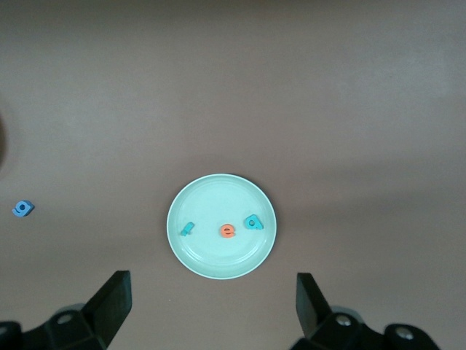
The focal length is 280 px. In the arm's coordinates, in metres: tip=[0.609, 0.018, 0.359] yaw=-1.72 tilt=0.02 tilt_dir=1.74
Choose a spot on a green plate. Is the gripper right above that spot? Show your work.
Green plate: pixel (215, 200)
Where the gripper would land: (230, 185)
Error right in the picture ≈ -0.027 m
Error up in the picture ≈ -0.029 m
Picture right, in the arm's axes = (cos(yaw), sin(yaw)) = (cos(-1.72), sin(-1.72)) = (-0.149, -0.989)
Picture up, in the arm's axes = (-sin(yaw), cos(yaw)) = (0.989, -0.149)
Move = error right × picture right + error up × picture up = -0.027 × (-0.149, -0.989) + (-0.029) × (0.989, -0.149) = (-0.025, 0.031) m
New position = tip + move = (0.609, 0.018) + (-0.025, 0.031) = (0.584, 0.049) m
Length of the move = √((-0.025)² + 0.031²) = 0.040 m
Lined up (within 0.02 m)? 0.040 ≥ 0.02, so no
